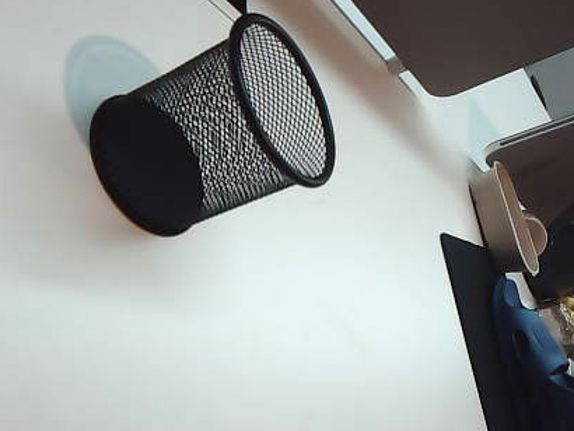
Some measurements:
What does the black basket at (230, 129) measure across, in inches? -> Around 2.9 inches.
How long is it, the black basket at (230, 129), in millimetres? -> Around 128 millimetres.
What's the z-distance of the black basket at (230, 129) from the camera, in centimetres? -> Around 29.5 centimetres.
